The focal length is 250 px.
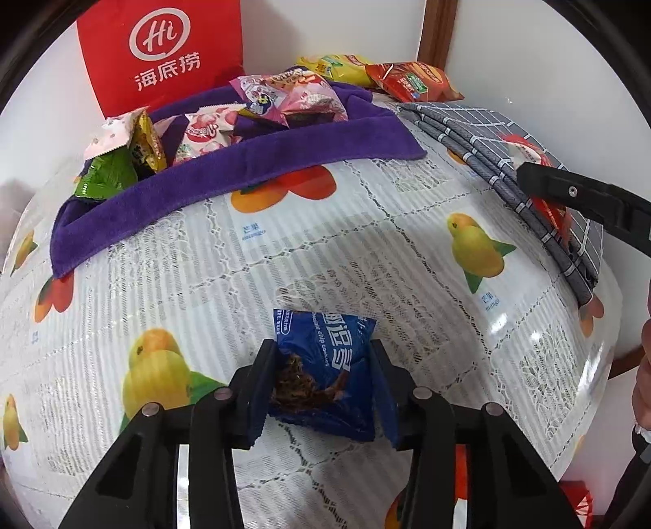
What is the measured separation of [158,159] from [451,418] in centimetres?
27.6

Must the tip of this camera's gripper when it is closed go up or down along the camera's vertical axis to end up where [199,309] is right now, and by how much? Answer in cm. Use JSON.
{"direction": "up", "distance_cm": 1.9}

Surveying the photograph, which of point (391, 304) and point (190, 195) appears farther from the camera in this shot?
point (190, 195)

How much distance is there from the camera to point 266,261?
0.156m

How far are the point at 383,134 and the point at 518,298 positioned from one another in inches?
7.25

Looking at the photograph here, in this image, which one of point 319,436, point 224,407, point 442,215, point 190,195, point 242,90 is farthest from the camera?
point 242,90

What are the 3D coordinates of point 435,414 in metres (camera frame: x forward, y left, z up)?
(0.064, -0.035, -0.040)

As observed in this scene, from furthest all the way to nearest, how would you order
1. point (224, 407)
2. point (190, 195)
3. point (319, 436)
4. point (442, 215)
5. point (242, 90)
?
1. point (242, 90)
2. point (442, 215)
3. point (190, 195)
4. point (319, 436)
5. point (224, 407)

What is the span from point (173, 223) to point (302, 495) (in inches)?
7.75

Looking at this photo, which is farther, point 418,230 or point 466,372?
point 418,230

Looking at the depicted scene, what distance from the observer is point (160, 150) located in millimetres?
178

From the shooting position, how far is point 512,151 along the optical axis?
0.306 ft

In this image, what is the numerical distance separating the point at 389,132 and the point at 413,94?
0.617 ft

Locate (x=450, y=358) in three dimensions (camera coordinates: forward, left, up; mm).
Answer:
(127, -75, -44)

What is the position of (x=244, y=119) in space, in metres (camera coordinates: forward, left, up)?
(0.204, 0.077, 0.164)

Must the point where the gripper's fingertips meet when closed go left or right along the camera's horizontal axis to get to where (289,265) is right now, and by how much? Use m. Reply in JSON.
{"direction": "left", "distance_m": 0.020}

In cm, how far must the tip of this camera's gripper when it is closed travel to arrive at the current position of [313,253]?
6.2

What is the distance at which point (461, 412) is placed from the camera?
6.8 cm

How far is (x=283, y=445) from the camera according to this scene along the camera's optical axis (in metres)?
0.103

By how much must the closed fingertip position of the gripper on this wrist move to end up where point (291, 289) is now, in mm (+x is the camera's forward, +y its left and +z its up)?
(17, 17, 31)

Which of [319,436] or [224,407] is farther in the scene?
[319,436]

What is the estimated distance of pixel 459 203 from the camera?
0.647 feet

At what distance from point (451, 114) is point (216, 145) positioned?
30.7 centimetres

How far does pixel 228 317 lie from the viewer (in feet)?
0.448

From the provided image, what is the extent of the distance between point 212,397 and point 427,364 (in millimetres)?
110

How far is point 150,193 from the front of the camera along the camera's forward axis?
0.484 ft

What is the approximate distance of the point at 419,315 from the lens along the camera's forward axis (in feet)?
0.461
